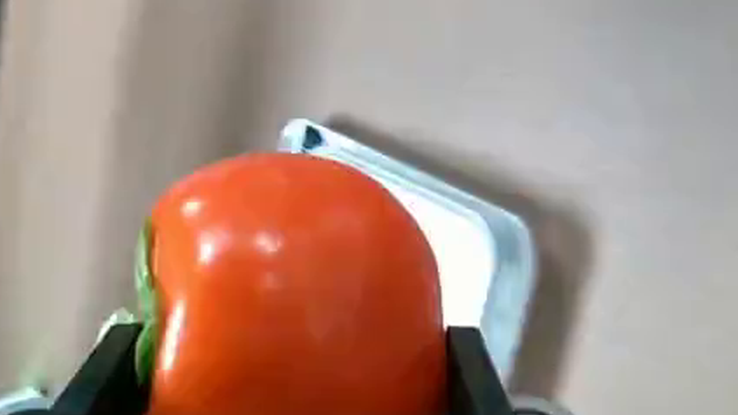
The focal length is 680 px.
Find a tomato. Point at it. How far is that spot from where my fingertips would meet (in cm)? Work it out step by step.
Where the fingertips would meet: at (298, 344), depth: about 15.6 cm
Tomato: at (295, 408), depth: about 11.4 cm
Ahead = object depth - fingertip depth = 11.4 - 15.6 = -4.2 cm
Right of the fingertips: about 0.2 cm
Down from the fingertips: about -0.3 cm
Distance = sqrt(ahead^2 + right^2 + down^2) = sqrt((-4.2)^2 + 0.2^2 + (-0.3)^2) = 4.2 cm
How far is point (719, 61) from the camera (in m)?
0.250
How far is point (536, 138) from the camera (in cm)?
31.0
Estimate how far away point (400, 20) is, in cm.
38.6
